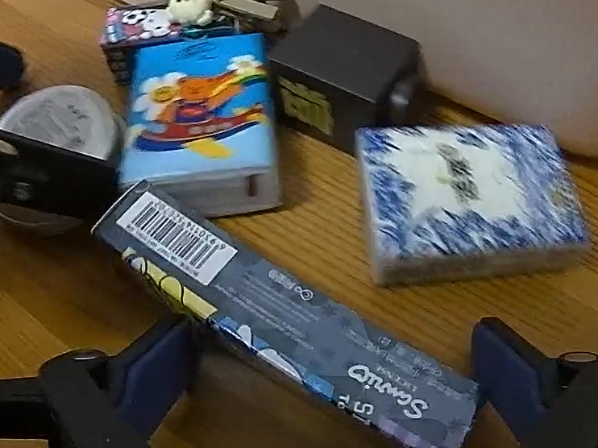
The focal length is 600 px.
**If a vertical line is drawn on the image halfway between the barcode at 156,224 and the blue-and-white patterned pack at 457,201, is the blue-and-white patterned pack at 457,201 to its left or right?**
Right.

**Sorting the barcode at 156,224 and the blue-and-white patterned pack at 457,201 by pixel x in descending order, which comes first, the barcode at 156,224 or the blue-and-white patterned pack at 457,201?**
The blue-and-white patterned pack.

